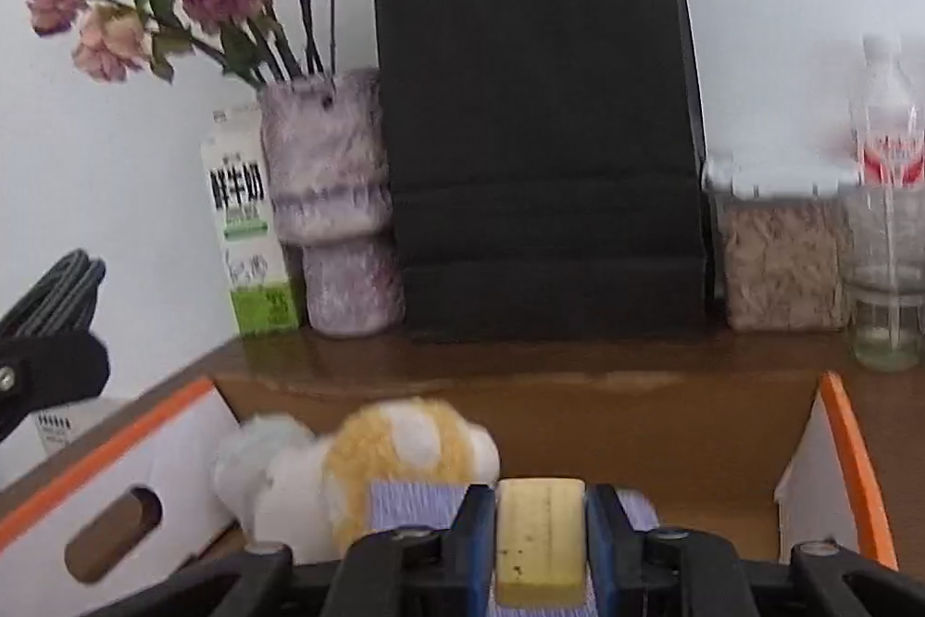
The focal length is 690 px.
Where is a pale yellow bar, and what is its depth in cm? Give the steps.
Position in the image: (540, 541)
Endpoints: (540, 478), (540, 607)
Apparent size = 607 − 478 = 129 px
Physical size ≈ 2.3 cm
Distance = focal length × physical size ÷ apparent size = 690 × 2.3 ÷ 129 = 12.3 cm
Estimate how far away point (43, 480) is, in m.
0.412
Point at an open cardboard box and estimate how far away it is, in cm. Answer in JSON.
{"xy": [77, 485], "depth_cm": 26.2}
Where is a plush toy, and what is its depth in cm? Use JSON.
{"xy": [392, 448], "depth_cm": 22.7}
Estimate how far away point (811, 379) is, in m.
0.277
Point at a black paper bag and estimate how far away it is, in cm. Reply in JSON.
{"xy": [540, 133], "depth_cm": 50.3}
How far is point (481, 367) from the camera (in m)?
0.525
